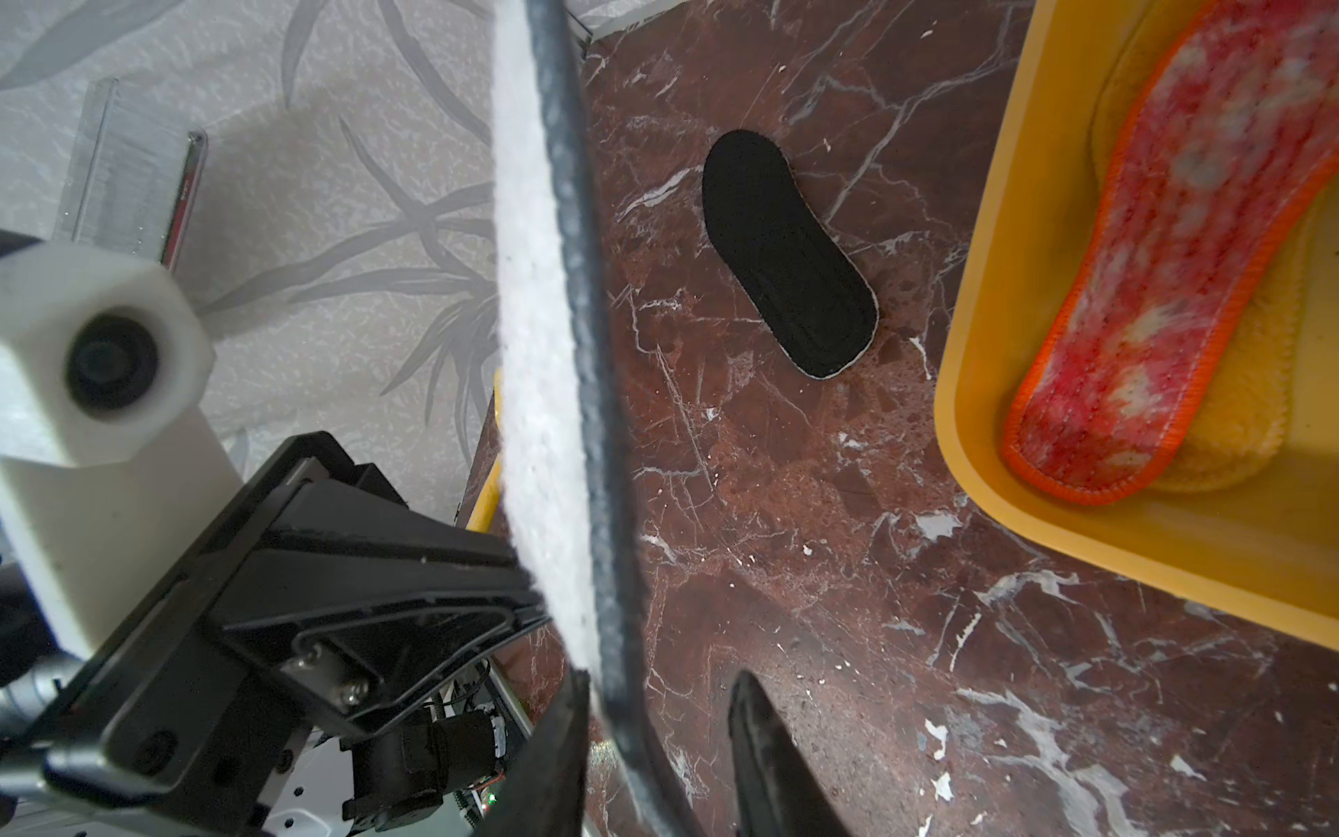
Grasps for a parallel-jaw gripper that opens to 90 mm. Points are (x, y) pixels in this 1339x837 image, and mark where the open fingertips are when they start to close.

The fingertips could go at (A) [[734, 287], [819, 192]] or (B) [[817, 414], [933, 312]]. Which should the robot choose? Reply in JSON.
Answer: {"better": "A", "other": "slips"}

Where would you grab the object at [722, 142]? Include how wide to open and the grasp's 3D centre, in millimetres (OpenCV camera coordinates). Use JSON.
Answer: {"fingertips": [[729, 287], [824, 197]], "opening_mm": 90, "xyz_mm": [92, -126, 360]}

